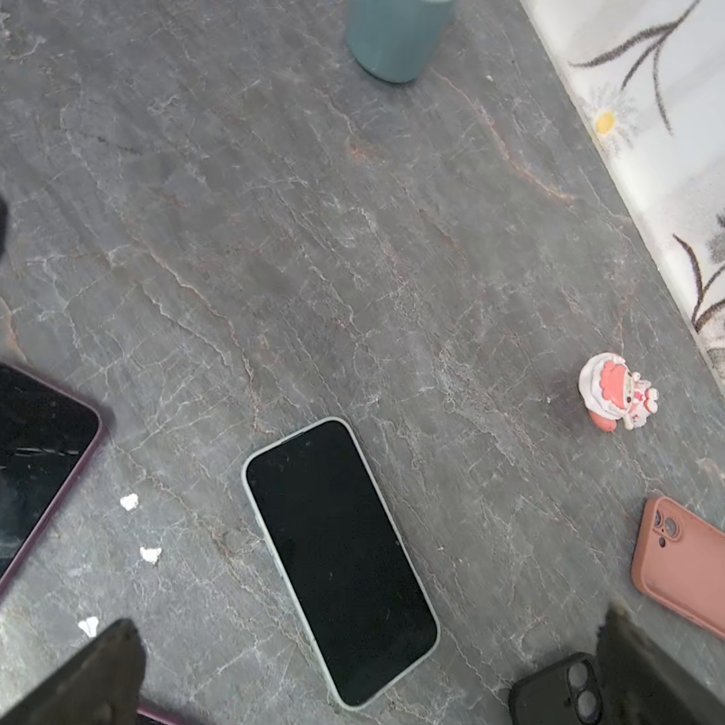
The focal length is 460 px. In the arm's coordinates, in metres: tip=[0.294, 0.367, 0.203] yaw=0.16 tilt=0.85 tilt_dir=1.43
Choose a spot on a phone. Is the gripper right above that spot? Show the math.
Phone: at (340, 561)
Spot straight below the gripper: (257, 586)
Offset right in the image ≈ 0.048 m
Offset up in the image ≈ 0.014 m
Image right, in the arm's axes = (cos(yaw), sin(yaw)) = (cos(0.16), sin(0.16)) = (0.987, 0.159)
Image up, in the arm's axes = (-sin(yaw), cos(yaw)) = (-0.159, 0.987)
Move = offset right × image right + offset up × image up = 0.048 × (0.987, 0.159) + 0.014 × (-0.159, 0.987) = (0.045, 0.021) m
New position = tip + move = (0.294, 0.367) + (0.045, 0.021) = (0.339, 0.388) m
Length of the move = √(0.045² + 0.021²) = 0.050 m
Lined up (within 0.02 m)? 0.050 ≥ 0.02, so no
